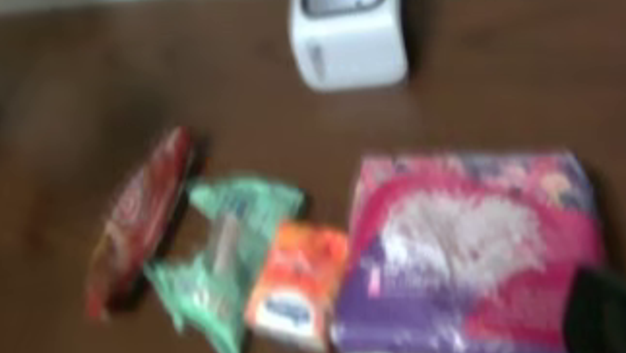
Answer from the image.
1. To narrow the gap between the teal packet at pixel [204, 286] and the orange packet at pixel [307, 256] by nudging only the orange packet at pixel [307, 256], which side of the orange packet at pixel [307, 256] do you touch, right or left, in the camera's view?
right
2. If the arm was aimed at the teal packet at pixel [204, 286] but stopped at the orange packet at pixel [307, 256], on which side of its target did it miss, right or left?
right
